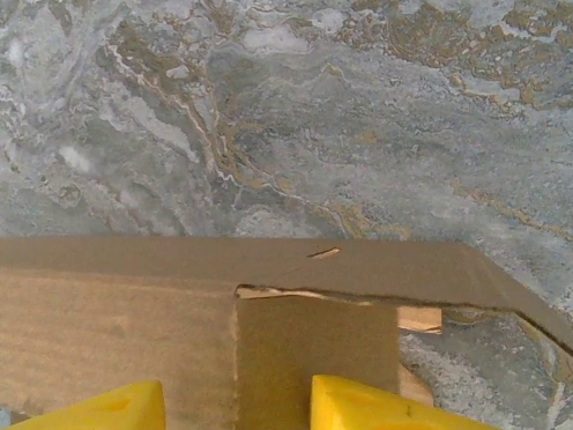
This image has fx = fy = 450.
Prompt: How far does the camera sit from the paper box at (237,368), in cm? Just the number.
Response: 9.2

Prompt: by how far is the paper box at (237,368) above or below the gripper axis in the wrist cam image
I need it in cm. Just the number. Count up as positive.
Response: 0.7

